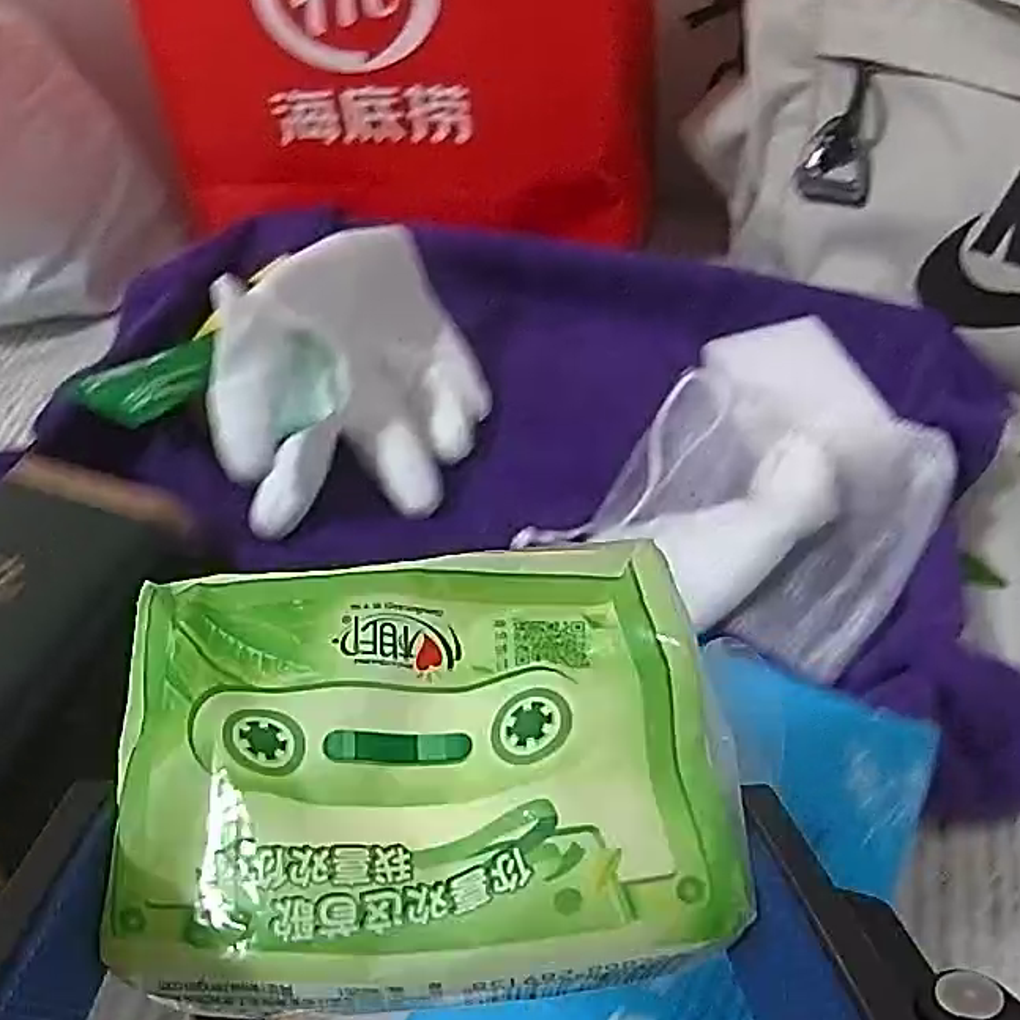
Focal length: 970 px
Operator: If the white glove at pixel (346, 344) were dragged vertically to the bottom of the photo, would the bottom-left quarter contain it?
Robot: Yes.
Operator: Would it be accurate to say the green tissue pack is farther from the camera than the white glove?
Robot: No.
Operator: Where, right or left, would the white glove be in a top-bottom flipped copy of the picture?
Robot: Left.
